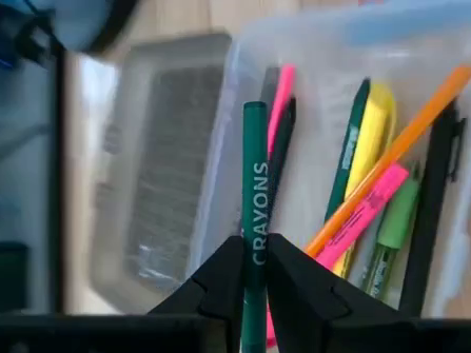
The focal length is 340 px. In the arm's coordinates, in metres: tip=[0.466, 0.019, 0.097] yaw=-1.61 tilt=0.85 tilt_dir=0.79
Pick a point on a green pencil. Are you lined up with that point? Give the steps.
Green pencil: at (254, 200)
Spot straight below the gripper: (352, 254)
Offset right in the picture ≈ 0.007 m, after correcting for the viewing angle (in raw pixels, the point is left of the landing spot)
Offset up in the picture ≈ 0.014 m
Picture right, in the arm's axes = (cos(yaw), sin(yaw)) = (cos(-1.61), sin(-1.61)) = (-0.039, -0.999)
Picture up, in the arm's axes = (-sin(yaw), cos(yaw)) = (0.999, -0.039)
Move = offset right * picture right + offset up * picture up = 0.007 * (-0.039, -0.999) + 0.014 * (0.999, -0.039) = (0.014, -0.008) m
Goal = tip + move = (0.466, 0.019) + (0.014, -0.008) = (0.480, 0.011) m
Length of the move = sqrt(0.014^2 + (-0.008)^2) = 0.016 m
Lined up (within 0.02 m)? 0.016 < 0.02, so yes
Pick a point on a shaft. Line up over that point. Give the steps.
Shaft: at (252, 276)
Spot straight below the gripper: (352, 254)
Offset right in the picture ≈ 0.006 m, after correcting for the viewing angle (in raw pixels, the point is left of the landing spot)
Offset up in the picture ≈ -0.007 m
Picture right, in the arm's axes = (cos(yaw), sin(yaw)) = (cos(-1.61), sin(-1.61)) = (-0.039, -0.999)
Picture up, in the arm's axes = (-sin(yaw), cos(yaw)) = (0.999, -0.039)
Move = offset right * picture right + offset up * picture up = 0.006 * (-0.039, -0.999) + (-0.007) * (0.999, -0.039) = (-0.007, -0.006) m
Goal = tip + move = (0.466, 0.019) + (-0.007, -0.006) = (0.459, 0.013) m
Length of the move = sqrt((-0.007)^2 + (-0.006)^2) = 0.009 m
Lined up before moving (within 0.02 m)? 0.009 < 0.02, so yes
